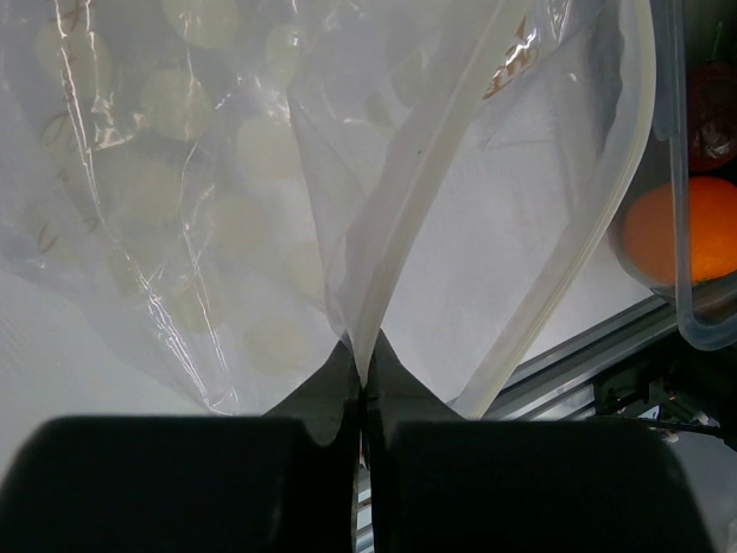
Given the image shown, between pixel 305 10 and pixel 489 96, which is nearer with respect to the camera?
pixel 305 10

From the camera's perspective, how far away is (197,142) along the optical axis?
0.238 meters

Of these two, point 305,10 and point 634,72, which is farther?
point 634,72

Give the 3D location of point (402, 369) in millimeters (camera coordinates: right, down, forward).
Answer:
(8, 22, 107)

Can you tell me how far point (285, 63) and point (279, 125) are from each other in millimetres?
31

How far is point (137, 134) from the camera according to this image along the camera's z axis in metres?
0.227

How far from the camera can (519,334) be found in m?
0.352

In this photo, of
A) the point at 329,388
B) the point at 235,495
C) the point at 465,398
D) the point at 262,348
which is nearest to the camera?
the point at 235,495

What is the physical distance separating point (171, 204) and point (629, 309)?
14.58 inches

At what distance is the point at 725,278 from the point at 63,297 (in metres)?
0.410

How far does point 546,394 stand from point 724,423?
139 mm

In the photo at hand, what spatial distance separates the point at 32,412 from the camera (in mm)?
261

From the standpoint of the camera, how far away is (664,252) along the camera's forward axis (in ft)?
1.004

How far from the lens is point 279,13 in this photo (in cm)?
22.9

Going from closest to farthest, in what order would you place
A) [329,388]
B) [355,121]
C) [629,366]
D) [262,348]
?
[329,388] < [355,121] < [262,348] < [629,366]

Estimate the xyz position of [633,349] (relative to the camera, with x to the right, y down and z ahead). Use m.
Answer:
(0.238, 0.066, 0.409)

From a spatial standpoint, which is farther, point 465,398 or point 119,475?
point 465,398

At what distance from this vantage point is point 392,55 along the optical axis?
0.254 metres

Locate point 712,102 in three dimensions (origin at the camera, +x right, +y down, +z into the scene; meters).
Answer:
(0.212, -0.107, 0.279)

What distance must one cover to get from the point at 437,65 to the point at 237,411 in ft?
0.818

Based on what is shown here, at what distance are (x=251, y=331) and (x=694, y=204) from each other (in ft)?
0.971

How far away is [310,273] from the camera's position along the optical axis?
28.7 cm

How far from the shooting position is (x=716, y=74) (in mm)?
285
